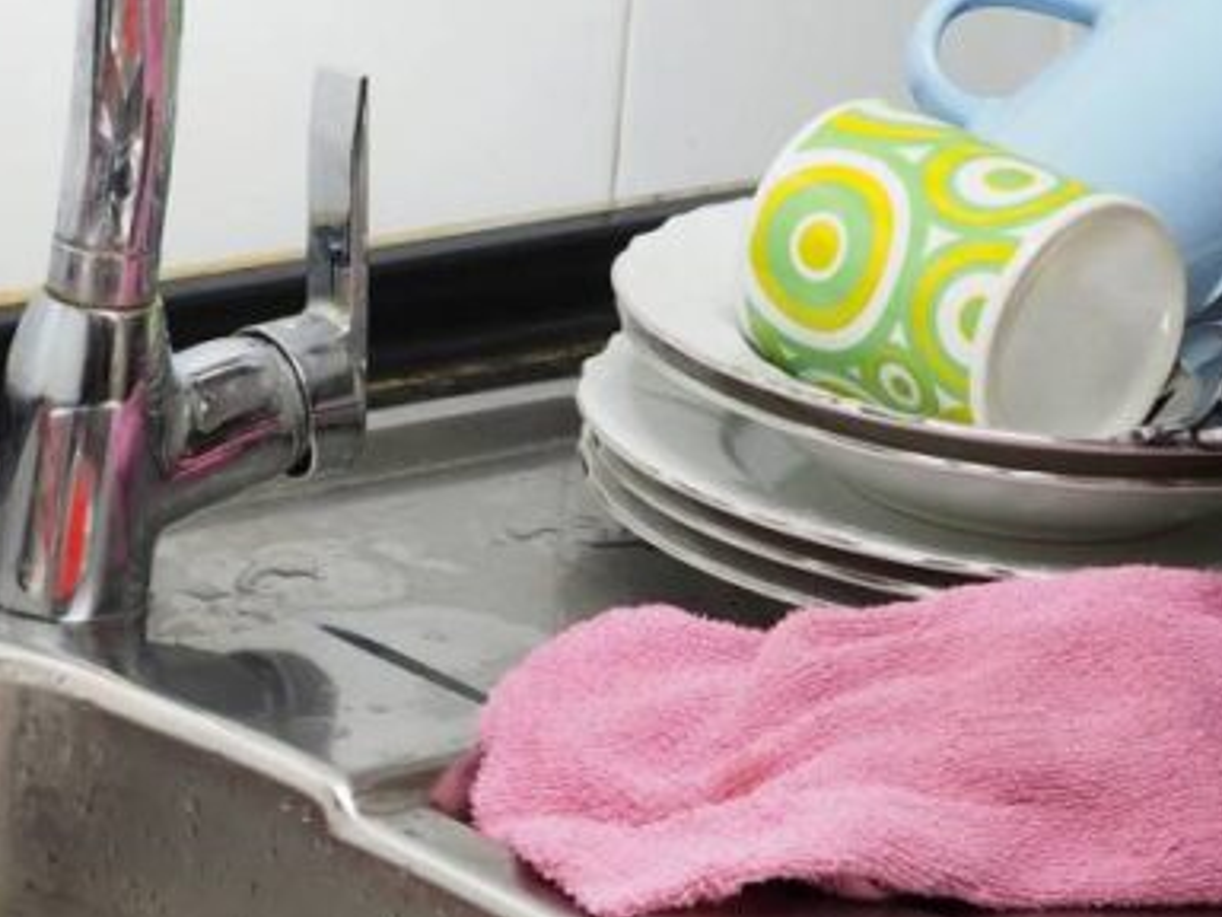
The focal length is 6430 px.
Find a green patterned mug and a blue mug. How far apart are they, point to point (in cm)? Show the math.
Green patterned mug: pixel (959, 278), depth ≈ 156.6 cm
Blue mug: pixel (1172, 103), depth ≈ 165.8 cm
Difference across the image ≈ 8.4 cm
Depth difference = 165.8 - 156.6 = 9.2 cm
Total distance = √(difference across the image² + depth difference²) = √(8.4² + 9.2²) = 12.5 cm
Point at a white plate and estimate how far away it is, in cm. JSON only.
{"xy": [895, 539], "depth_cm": 159.1}
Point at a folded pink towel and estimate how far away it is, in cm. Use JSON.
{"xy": [997, 746], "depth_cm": 147.8}
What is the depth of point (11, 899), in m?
1.589
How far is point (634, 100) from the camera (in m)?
1.841
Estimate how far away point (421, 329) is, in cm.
179.8
